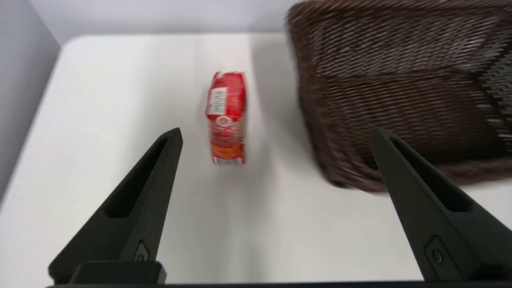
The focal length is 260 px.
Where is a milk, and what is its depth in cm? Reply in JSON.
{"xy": [226, 116], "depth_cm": 20.8}
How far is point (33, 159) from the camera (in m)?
0.268
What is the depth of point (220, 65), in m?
0.359
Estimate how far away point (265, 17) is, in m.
0.388
